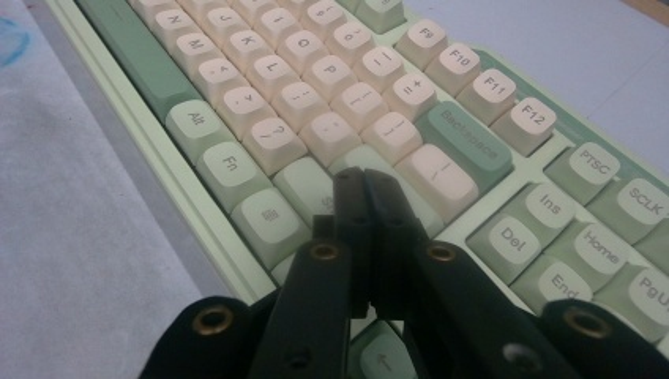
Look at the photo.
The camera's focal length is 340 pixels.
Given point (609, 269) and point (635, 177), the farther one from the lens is point (635, 177).
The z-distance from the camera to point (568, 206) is 11.4 cm.
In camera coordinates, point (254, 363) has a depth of 4.8 cm.
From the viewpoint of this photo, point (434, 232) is 11.4 cm away.
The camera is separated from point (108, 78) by 13.8 cm.
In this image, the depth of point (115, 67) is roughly 14.0 cm.
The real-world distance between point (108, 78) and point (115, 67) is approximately 0.6 cm.
